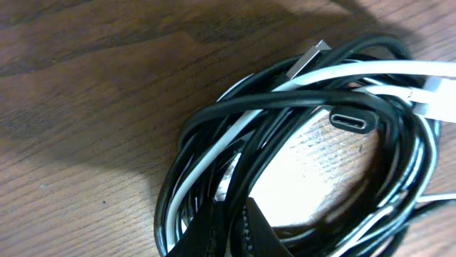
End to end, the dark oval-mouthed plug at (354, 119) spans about 1.5cm.
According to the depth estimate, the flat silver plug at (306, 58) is 8.1cm from the camera.
